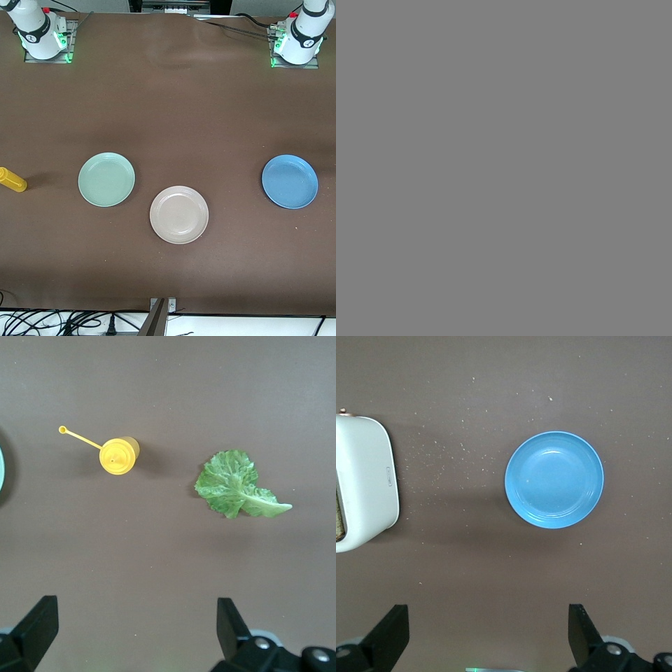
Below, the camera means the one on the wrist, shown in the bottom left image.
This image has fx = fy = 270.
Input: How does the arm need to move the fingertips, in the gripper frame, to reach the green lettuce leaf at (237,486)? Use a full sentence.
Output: Your fingertips get to the green lettuce leaf at (237,486) if you move the hand 15.8 centimetres to the right, 5.6 centimetres up and 33.1 centimetres forward.
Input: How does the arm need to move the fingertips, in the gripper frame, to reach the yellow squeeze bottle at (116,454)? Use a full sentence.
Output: Your fingertips get to the yellow squeeze bottle at (116,454) if you move the hand 4.0 centimetres to the left, 10.2 centimetres up and 19.5 centimetres forward.
